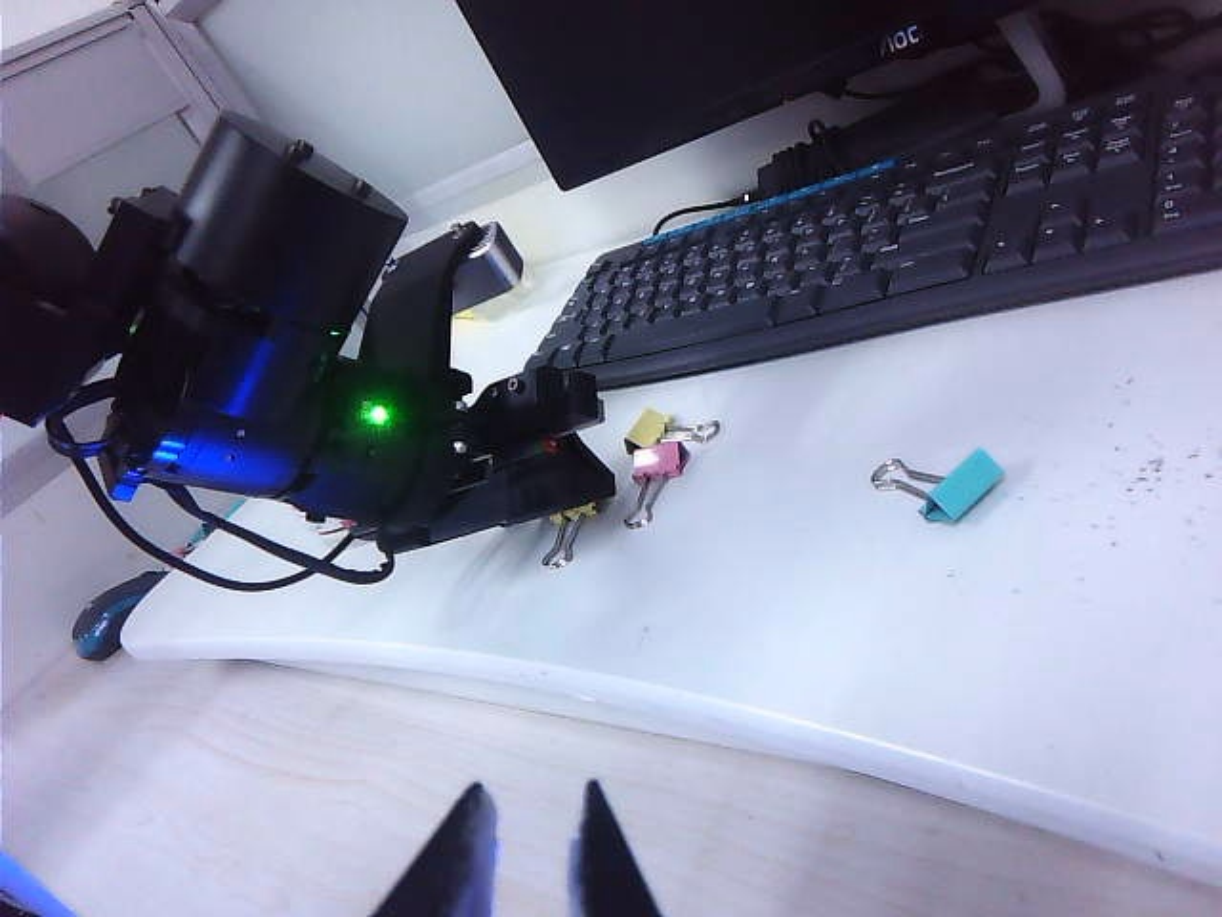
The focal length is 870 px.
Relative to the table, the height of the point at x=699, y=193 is 1.9 centimetres.
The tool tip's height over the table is 13.4 centimetres.
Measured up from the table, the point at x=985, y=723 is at 0.0 centimetres.
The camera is 20.2 centimetres above the table.
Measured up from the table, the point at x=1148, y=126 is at 2.6 centimetres.
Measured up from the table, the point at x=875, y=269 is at 2.4 centimetres.
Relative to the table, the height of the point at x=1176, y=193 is 2.0 centimetres.
